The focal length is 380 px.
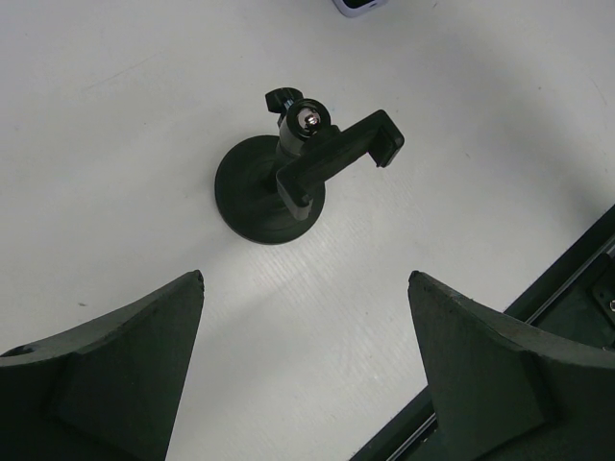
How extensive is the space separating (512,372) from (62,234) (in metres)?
0.376

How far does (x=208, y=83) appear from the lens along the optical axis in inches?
15.35

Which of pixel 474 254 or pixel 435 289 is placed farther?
pixel 474 254

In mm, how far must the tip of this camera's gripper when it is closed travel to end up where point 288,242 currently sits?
237

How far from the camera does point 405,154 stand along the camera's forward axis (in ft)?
1.414

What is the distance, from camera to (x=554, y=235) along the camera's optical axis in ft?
1.519

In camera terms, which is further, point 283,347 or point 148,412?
point 283,347

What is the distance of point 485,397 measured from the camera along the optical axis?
0.276 feet

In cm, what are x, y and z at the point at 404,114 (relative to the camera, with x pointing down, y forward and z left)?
(-14.2, 43.8, -11.0)

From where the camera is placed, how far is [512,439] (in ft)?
0.244

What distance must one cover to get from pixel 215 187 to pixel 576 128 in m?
0.472

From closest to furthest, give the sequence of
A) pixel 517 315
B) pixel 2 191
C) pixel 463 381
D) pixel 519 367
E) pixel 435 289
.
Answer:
pixel 519 367, pixel 463 381, pixel 435 289, pixel 2 191, pixel 517 315

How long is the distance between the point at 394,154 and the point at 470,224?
263 mm

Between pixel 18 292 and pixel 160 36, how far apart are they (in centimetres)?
28.0

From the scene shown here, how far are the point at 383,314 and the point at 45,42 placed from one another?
43.0 centimetres

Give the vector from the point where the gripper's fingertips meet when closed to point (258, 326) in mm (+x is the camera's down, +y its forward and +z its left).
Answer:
(70, 218, 48)

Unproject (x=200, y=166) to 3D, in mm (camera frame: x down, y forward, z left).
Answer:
(-70, 377, 109)

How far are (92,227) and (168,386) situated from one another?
0.287 metres

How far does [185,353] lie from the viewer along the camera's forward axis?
0.423ft

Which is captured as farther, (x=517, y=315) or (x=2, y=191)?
(x=517, y=315)

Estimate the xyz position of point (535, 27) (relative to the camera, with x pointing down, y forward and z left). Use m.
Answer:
(-0.282, 0.502, -0.305)

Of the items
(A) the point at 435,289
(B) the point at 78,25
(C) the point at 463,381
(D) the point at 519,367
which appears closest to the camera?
(D) the point at 519,367

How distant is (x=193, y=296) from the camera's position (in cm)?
13.7

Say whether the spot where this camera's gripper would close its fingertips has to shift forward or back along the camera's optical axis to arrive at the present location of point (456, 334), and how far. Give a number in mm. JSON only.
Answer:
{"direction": "back", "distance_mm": 49}

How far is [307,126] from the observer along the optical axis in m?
0.219

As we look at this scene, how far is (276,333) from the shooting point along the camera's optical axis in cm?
37.0

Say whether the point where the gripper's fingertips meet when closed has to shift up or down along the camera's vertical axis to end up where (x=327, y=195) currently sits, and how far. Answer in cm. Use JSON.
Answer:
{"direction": "up", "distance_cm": 6.1}
